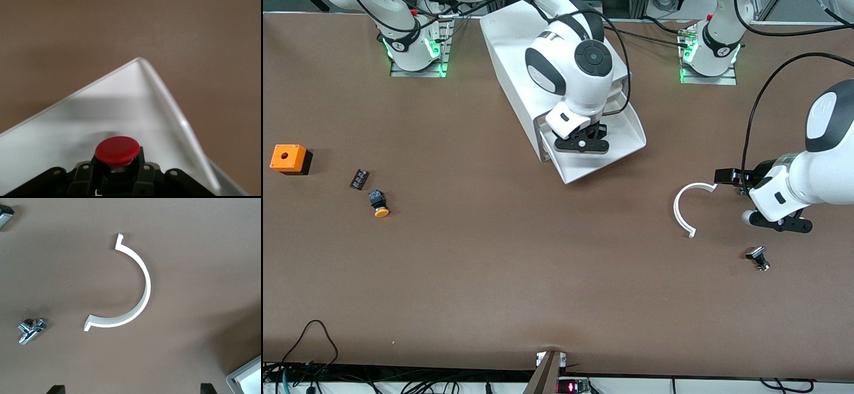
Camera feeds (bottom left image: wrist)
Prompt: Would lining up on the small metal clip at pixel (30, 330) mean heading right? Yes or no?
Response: No.

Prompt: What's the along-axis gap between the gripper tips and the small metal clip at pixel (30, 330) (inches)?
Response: 10.2 inches.

